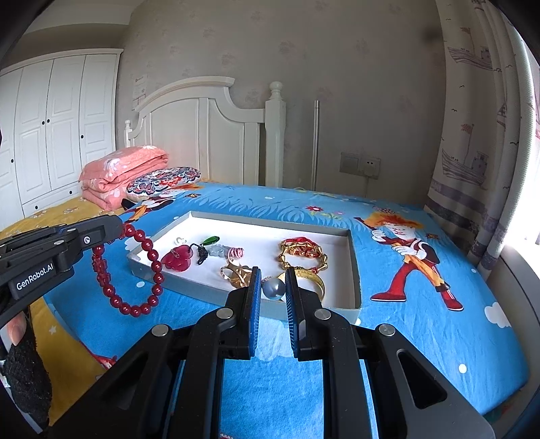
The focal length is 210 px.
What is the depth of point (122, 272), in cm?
25.1
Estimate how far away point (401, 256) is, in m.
0.303
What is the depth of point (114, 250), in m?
0.300
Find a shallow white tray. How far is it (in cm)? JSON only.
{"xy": [259, 238], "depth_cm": 34.5}
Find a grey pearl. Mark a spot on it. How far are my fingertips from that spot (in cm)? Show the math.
Where the fingertips would meet: at (273, 280), depth ≈ 12.9 cm
Grey pearl: at (272, 287), depth ≈ 11.7 cm
Ahead = object depth − fingertip depth = 11.7 − 12.9 = -1.2 cm
Right of the fingertips ≈ 0.0 cm
Down from the fingertips ≈ 0.0 cm
Distance = √(ahead² + right² + down²) = √((-1.2)² + 0.0² + 0.0²) = 1.2 cm
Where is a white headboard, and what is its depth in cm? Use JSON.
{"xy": [190, 118], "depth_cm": 107.2}
